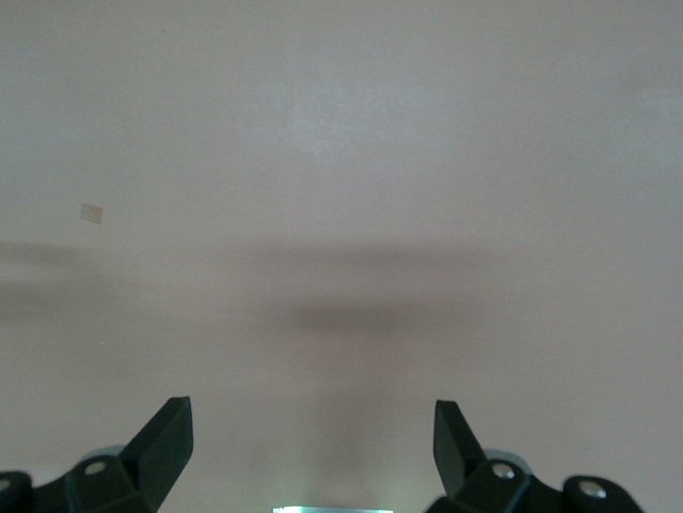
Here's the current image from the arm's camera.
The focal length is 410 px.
Operator: is pixel <48, 87> nearer to camera compared to pixel <163, 414>
Reply YES or NO.
Robot: NO
Operator: Need depth of pixel <79, 238> from the camera. Answer in inches.
Robot: From the lens, pixel <79, 238> is about 23.0 inches away.
Operator: What's the depth of pixel <426, 312> in this frame, in inches?
Robot: The z-distance from the camera to pixel <426, 312> is 23.5 inches.
Operator: Give me the depth of pixel <367, 104>. Answer in inches.
Robot: The distance between the lens and pixel <367, 104> is 21.3 inches.
Operator: Depth reading at pixel <498, 175>, in inches?
Robot: The camera sees pixel <498, 175> at a depth of 21.9 inches.
Operator: Guess how far pixel <664, 238> is from the lens. Answer in inches.
Robot: The camera is separated from pixel <664, 238> by 22.4 inches.
Operator: How far are pixel <664, 238> and pixel <498, 175> from each other, in inches?
Robot: Straight-line distance, pixel <664, 238> to pixel <498, 175>: 9.9 inches.
